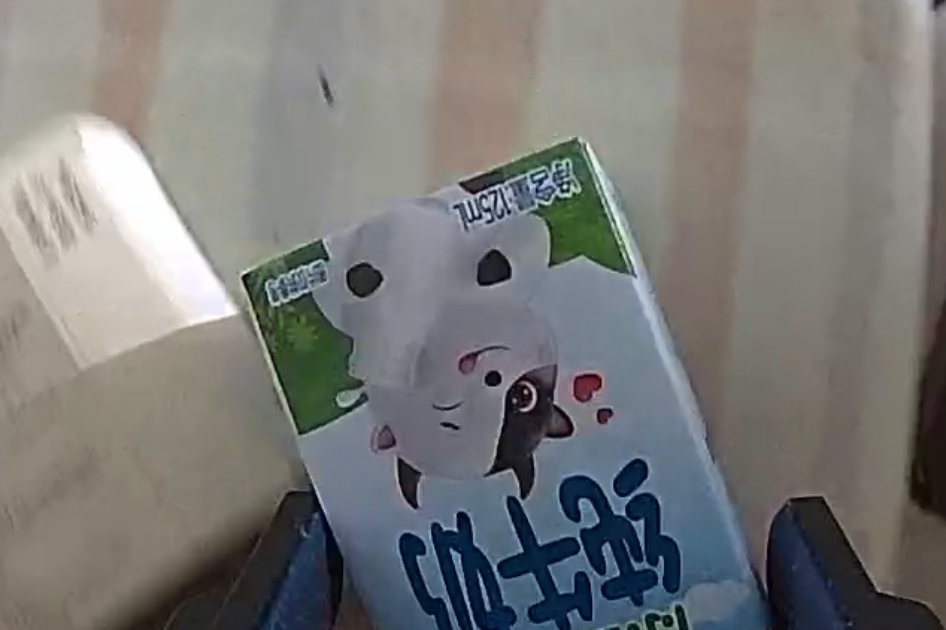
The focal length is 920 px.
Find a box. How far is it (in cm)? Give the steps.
Location: (472, 359)
Endpoints: (349, 579), (705, 445)
Size in the image = sqrt((705 - 349)^2 + (579 - 445)^2) = 380 px
Actual size: about 4.4 cm
Depth = focal length * actual size / size in the image = 920 * 4.4 / 380 = 10.7 cm
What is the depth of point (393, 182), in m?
0.13
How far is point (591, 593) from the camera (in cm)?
10.1
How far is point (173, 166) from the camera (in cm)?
13.0
